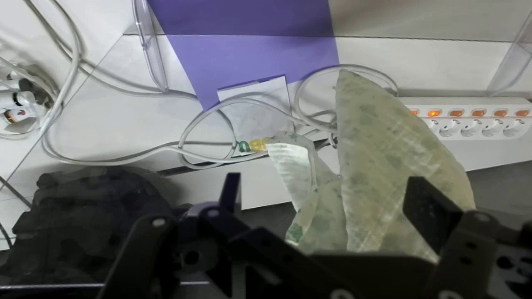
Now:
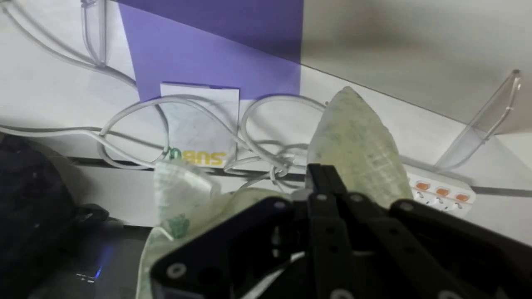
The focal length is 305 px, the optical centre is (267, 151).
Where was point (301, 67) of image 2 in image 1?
[336, 39]
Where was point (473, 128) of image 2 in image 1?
[519, 44]
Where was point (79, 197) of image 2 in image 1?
[174, 201]
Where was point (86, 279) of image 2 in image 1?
hidden
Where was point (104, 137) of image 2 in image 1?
[181, 148]
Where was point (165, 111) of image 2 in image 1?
[226, 113]
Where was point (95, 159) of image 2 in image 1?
[179, 167]
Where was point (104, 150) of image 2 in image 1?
[184, 158]
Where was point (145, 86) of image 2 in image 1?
[205, 97]
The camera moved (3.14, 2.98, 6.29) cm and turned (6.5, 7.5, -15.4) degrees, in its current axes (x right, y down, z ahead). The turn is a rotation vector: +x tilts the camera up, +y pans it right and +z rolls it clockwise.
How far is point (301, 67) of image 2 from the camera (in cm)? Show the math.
Match in image 1: (336, 39)
Lens distortion: small
Without the rotation = (336, 39) rotated by (-6.5, -7.5, 15.4) degrees = (315, 94)
Disparity in y = 94 - 67 = 27 px
Pixels from centre = 94 - 151 = -57 px
Depth = (focal length * move down - pixels from centre * move ahead) / disparity = (305 * 2.98 - (-57) * 6.29) / 27 = (908.9 - (-358.53)) / 27 = 1267.43 / 27 = 46.9 cm
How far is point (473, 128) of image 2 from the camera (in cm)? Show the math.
Match in image 1: (519, 44)
Lens distortion: small
Without the rotation = (519, 44) rotated by (-6.5, -7.5, 15.4) degrees = (467, 146)
Disparity in y = 146 - 128 = 18 px
Pixels from centre = 146 - 151 = -5 px
Depth = (focal length * move down - pixels from centre * move ahead) / disparity = (305 * 2.98 - (-5) * 6.29) / 18 = (908.9 - (-31.45)) / 18 = 940.35 / 18 = 52.2 cm
